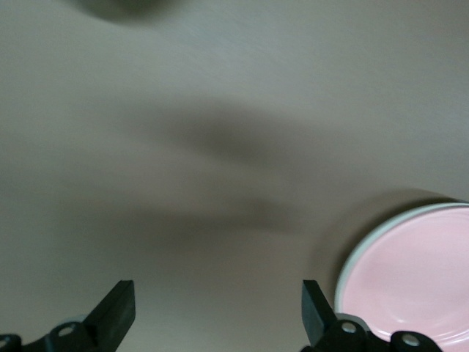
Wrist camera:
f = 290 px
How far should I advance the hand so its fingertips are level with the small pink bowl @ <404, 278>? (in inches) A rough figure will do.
5 in
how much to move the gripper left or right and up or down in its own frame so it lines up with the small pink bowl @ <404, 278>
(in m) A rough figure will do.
Right 0.19 m, down 0.05 m
